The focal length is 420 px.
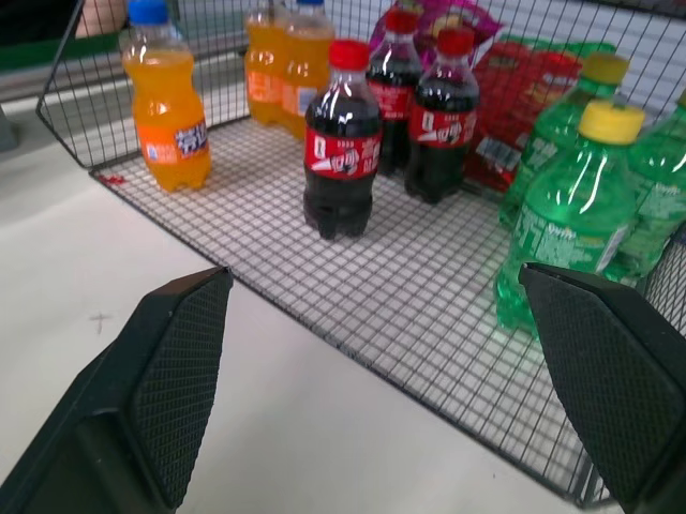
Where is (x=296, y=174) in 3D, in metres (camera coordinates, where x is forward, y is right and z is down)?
(0.459, -0.044, -0.088)

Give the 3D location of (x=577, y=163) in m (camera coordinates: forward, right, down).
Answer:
(0.239, 0.136, -0.052)

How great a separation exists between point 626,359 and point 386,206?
37.0cm

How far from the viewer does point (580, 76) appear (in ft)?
1.068

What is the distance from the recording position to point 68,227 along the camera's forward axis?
1.183ft

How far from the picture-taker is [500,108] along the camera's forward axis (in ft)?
1.536

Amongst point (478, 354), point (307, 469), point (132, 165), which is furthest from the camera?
point (132, 165)

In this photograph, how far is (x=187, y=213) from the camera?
0.390 metres

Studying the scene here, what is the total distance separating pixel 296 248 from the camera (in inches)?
14.41

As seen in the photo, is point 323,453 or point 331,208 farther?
point 331,208

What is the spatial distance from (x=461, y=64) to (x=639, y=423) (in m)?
0.353

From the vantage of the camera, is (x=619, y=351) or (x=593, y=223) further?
(x=593, y=223)

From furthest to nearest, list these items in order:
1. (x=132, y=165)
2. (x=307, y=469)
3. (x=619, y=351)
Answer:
(x=132, y=165) > (x=307, y=469) > (x=619, y=351)

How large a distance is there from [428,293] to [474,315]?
1.51 inches

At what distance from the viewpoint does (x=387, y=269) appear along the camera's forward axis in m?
0.356

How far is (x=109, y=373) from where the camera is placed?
0.060 meters

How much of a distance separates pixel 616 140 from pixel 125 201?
38.6 cm

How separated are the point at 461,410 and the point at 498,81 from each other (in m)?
0.387

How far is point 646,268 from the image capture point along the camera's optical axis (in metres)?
0.352

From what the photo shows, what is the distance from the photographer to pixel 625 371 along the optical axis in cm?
6.6

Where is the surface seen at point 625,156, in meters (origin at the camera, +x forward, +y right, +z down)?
(0.230, 0.158, -0.054)

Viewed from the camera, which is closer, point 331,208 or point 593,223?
point 593,223
